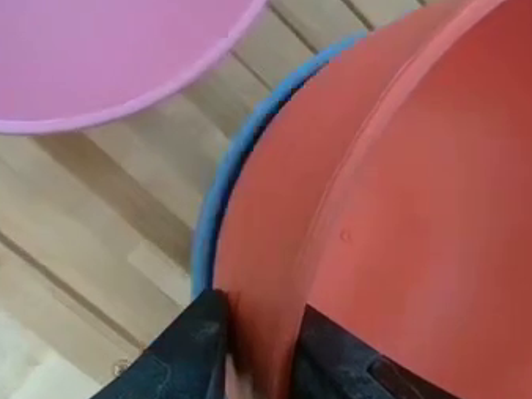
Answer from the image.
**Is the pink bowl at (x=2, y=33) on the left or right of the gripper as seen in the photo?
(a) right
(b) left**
b

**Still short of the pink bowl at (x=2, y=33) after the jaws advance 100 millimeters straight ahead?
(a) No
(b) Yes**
a

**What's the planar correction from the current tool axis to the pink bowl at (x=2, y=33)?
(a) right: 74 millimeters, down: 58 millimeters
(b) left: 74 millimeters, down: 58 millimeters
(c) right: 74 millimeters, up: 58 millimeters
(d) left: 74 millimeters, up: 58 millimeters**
d

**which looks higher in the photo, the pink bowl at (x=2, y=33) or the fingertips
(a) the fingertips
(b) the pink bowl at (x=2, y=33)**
b

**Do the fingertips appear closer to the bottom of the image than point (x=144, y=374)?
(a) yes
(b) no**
b

